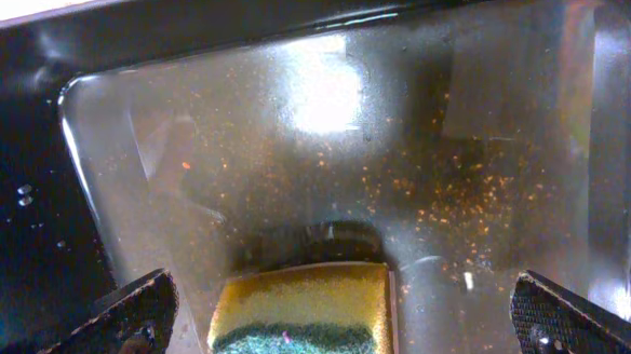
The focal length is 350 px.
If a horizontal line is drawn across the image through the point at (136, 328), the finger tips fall above it.
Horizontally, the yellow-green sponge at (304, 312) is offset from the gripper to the left.
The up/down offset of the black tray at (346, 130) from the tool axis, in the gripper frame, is 3.6 cm up.
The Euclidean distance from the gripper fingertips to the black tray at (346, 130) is 4.5 cm.
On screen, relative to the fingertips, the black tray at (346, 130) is higher.
